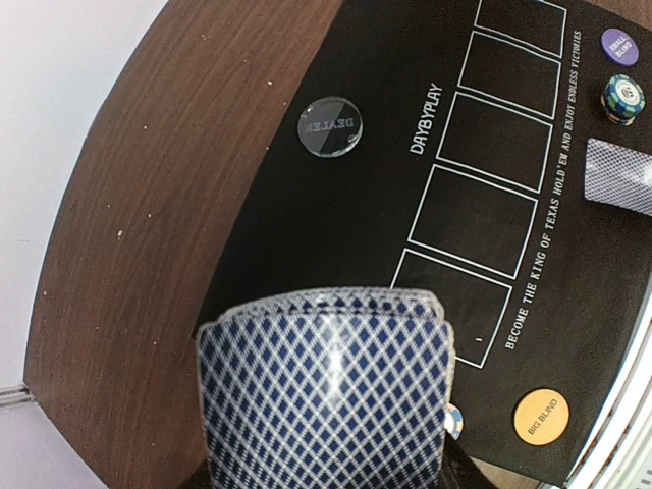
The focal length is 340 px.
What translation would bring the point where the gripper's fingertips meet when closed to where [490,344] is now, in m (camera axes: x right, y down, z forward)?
(0.125, 0.021, 0.159)

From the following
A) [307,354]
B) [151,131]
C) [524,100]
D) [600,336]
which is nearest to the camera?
[307,354]

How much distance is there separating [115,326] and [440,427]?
1.353 ft

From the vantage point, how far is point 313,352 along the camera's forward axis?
6.6cm

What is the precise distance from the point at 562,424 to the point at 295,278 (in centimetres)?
26.8

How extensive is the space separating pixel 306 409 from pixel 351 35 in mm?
362

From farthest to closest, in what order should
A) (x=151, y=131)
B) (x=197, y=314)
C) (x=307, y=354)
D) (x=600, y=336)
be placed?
(x=151, y=131) → (x=197, y=314) → (x=600, y=336) → (x=307, y=354)

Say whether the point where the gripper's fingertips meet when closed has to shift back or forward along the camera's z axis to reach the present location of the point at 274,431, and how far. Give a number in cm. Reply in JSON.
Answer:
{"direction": "back", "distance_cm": 3.0}

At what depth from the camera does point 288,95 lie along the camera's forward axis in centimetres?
32.4

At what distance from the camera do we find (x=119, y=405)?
1.128ft

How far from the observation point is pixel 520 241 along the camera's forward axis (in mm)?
255

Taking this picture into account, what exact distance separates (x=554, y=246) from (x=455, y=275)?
9.1 centimetres

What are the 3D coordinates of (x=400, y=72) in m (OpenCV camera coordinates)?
(0.063, -0.174, 0.294)

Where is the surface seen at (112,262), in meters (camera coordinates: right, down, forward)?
(-0.276, 0.010, 0.363)

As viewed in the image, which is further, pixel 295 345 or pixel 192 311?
pixel 192 311

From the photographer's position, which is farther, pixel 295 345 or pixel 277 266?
pixel 277 266

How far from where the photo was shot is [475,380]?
0.252 meters

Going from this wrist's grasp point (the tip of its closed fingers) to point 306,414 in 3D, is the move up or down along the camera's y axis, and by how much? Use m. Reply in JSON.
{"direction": "up", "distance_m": 0.020}

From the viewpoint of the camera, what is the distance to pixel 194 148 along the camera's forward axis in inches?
13.65

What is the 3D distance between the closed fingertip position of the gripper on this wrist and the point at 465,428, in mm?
210

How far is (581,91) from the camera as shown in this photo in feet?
0.815

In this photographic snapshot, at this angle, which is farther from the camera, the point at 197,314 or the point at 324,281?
the point at 197,314

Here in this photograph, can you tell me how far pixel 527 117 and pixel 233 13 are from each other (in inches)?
14.85

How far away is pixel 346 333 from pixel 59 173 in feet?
1.811

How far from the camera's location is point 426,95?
0.939ft

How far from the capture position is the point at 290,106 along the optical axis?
32.0cm

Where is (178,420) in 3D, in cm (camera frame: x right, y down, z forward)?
(-17.2, 18.2, 32.0)
